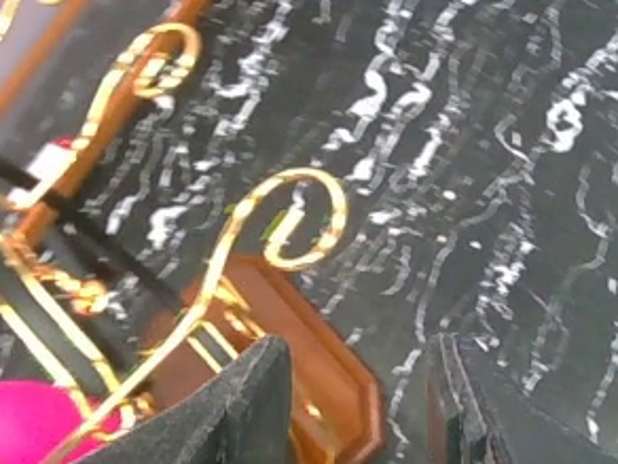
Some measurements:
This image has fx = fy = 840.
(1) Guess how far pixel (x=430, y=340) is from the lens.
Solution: 0.565 m
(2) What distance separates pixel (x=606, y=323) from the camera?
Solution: 0.513 m
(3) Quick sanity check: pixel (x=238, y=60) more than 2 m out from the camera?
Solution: Nope
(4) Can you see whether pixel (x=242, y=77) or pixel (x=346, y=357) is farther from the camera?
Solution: Pixel (x=242, y=77)
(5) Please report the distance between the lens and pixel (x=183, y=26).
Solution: 0.809 m
